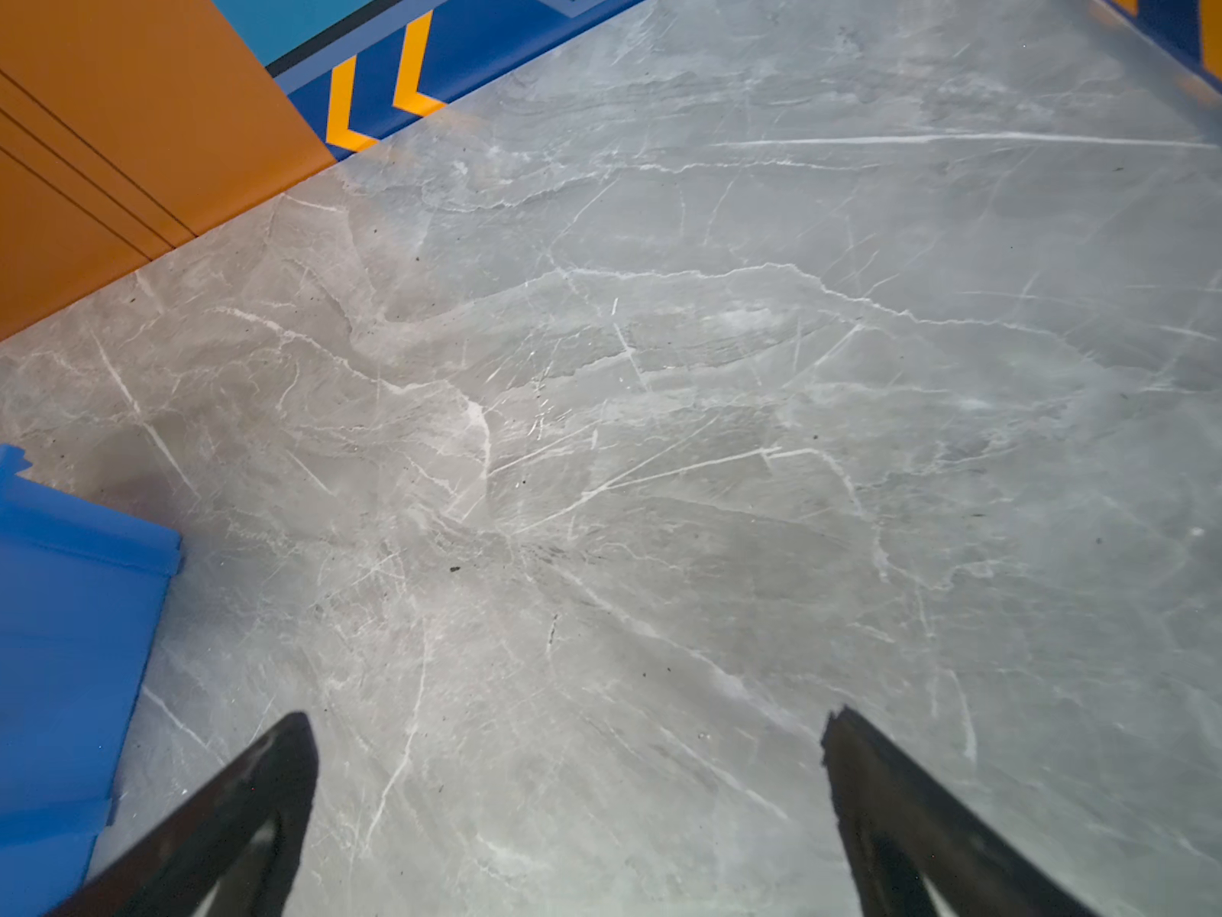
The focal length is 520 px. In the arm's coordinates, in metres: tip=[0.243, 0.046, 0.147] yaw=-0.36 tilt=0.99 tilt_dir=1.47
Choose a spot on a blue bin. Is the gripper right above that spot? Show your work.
Blue bin: at (8, 581)
Going straight down, the gripper lands at: (688, 727)
Error right in the picture ≈ -0.335 m
Error up in the picture ≈ 0.066 m
Picture right, in the arm's axes = (cos(yaw), sin(yaw)) = (cos(-0.36), sin(-0.36)) = (0.936, -0.352)
Picture up, in the arm's axes = (-sin(yaw), cos(yaw)) = (0.352, 0.936)
Move = error right * picture right + error up * picture up = -0.335 * (0.936, -0.352) + 0.066 * (0.352, 0.936) = (-0.290, 0.180) m
Target = tip + move = (0.243, 0.046) + (-0.290, 0.180) = (-0.047, 0.226) m
Distance to move = sqrt((-0.290)^2 + 0.180^2) = 0.341 m
Lined up (within 0.02 m)? 0.341 >= 0.02, so no
